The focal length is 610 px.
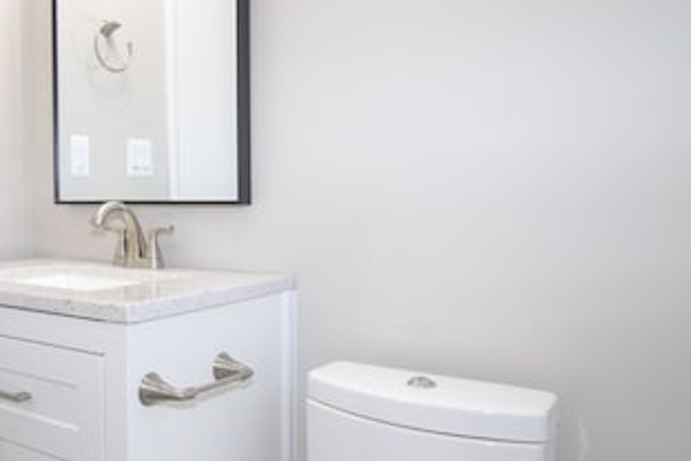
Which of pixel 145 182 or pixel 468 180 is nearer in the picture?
pixel 468 180

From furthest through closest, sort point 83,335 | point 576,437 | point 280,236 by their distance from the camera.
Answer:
point 280,236
point 576,437
point 83,335

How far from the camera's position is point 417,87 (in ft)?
4.08

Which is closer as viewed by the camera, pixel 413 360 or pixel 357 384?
pixel 357 384

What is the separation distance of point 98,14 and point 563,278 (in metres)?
1.31

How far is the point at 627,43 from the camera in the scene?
1096mm

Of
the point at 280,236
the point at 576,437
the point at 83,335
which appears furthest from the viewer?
the point at 280,236

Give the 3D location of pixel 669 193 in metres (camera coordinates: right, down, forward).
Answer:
(0.49, -0.06, 1.08)

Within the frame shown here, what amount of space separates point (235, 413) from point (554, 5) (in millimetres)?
936

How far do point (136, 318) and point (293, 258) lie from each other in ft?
1.65

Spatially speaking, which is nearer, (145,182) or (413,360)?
(413,360)

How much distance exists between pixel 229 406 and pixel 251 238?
1.34ft

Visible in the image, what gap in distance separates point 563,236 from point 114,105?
3.72 feet

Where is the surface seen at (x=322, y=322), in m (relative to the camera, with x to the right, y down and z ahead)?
(-0.06, 0.20, 1.35)

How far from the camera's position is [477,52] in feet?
3.91

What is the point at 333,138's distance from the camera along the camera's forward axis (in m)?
1.32

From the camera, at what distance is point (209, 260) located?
4.82 feet

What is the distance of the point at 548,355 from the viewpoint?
1.16 m

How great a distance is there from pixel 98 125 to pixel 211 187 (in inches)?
17.3

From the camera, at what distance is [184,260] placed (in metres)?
1.50

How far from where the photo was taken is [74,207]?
1.65 m

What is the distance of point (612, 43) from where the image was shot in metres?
1.10

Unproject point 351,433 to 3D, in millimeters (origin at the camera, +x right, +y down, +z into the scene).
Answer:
(0, 339, 1047)
